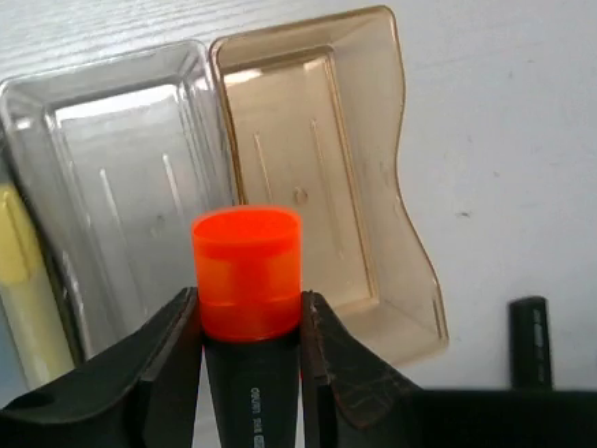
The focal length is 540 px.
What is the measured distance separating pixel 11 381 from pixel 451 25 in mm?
299

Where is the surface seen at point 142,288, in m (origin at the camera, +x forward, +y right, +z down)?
(0.280, -0.083, 0.034)

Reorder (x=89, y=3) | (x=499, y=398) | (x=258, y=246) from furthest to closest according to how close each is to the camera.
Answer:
(x=89, y=3) > (x=258, y=246) > (x=499, y=398)

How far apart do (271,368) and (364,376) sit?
50 mm

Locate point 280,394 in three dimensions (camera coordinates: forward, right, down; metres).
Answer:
(0.135, -0.005, 0.043)

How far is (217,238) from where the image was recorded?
0.395 feet

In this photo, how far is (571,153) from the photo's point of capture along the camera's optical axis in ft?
1.12

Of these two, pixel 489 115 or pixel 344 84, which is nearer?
pixel 344 84

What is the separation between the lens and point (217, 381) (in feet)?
0.44

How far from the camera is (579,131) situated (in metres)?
0.34

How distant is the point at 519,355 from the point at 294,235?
0.27 meters

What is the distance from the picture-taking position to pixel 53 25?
0.820 ft

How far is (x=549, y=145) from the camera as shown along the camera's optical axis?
33.7cm

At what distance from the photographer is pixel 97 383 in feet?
0.26

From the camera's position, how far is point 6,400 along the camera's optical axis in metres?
0.25

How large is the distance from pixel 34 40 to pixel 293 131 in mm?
134

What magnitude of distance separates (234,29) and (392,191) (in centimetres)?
11.9

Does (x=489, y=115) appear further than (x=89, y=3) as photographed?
Yes

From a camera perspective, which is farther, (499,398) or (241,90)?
(241,90)

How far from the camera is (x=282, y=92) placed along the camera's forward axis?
28.5 cm

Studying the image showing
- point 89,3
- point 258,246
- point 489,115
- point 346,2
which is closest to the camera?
point 258,246

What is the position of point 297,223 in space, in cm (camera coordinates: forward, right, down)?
(12.9, 0.0, 0.0)

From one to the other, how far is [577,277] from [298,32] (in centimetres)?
25.4
